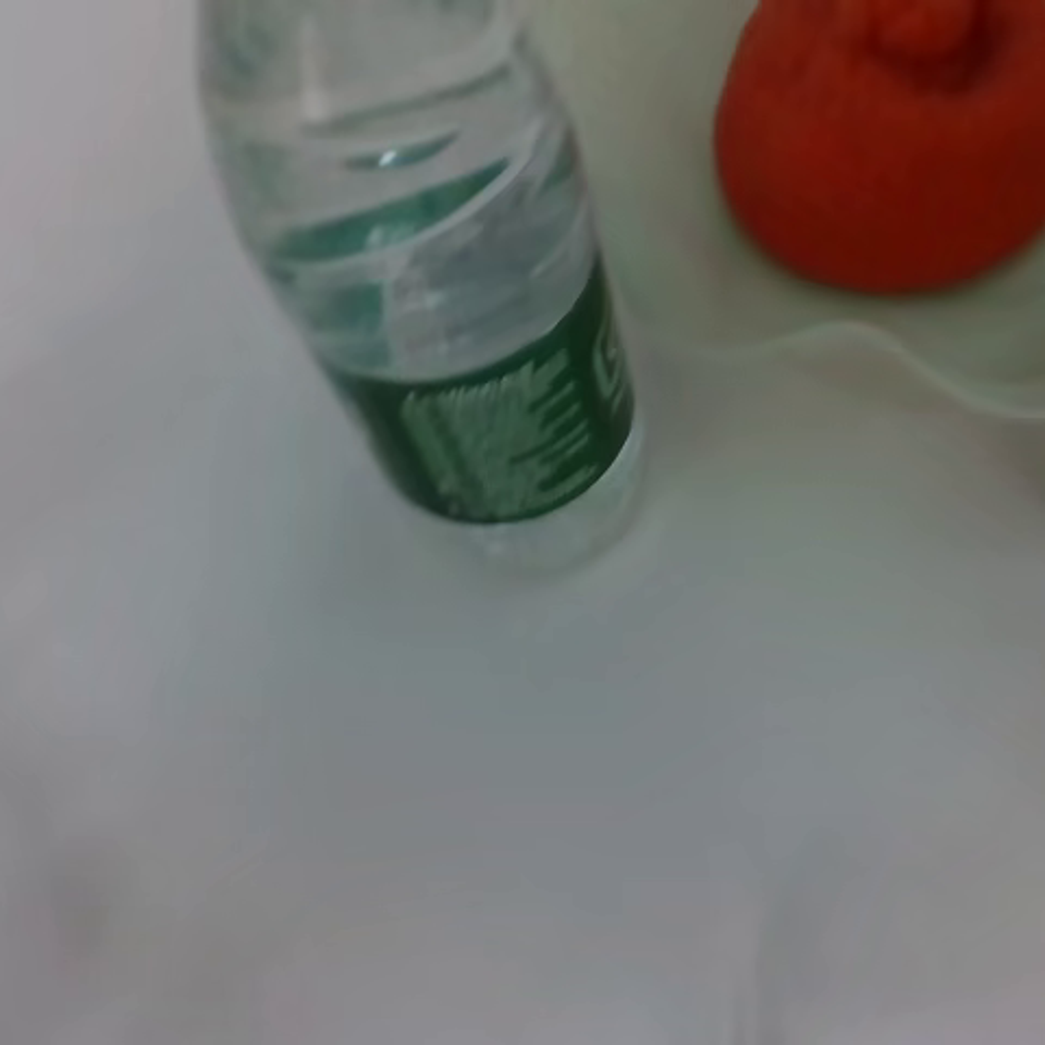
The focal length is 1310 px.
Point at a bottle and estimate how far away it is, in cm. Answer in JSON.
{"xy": [484, 351], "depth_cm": 23.3}
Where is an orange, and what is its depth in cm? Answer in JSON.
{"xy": [893, 142], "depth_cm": 28.9}
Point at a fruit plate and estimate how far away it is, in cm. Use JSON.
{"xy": [1017, 382], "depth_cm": 31.0}
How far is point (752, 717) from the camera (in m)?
0.278
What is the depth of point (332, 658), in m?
0.298
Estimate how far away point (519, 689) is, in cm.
28.8
